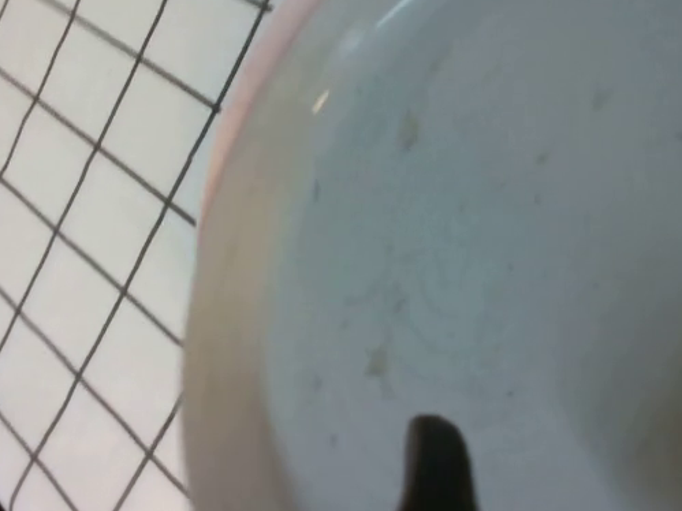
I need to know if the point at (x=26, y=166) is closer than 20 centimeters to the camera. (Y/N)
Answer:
N.
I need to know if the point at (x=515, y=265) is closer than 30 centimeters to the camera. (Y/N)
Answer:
Y.
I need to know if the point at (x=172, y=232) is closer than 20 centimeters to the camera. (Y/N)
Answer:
N.
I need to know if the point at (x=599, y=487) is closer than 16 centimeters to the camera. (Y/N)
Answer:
N.
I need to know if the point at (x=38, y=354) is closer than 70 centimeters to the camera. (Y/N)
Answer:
Y.
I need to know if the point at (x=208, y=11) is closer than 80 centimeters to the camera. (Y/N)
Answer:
Y.
